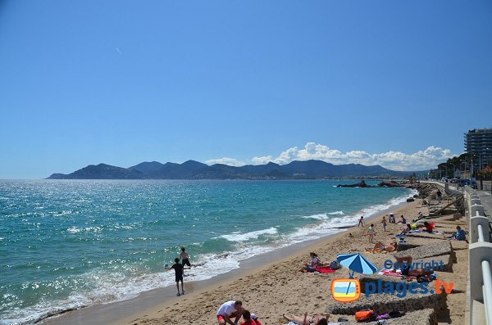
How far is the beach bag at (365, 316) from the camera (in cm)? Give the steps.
Endpoints: (354, 316), (374, 314)
Physical size ≈ 37.5 cm
Apparent size = √((374 − 354)² + (316 − 314)²) = 20 px
Focal length ≈ 360 px
Depth = focal length × physical size ÷ apparent size = 360 × 37.5 ÷ 20 = 675.0 cm
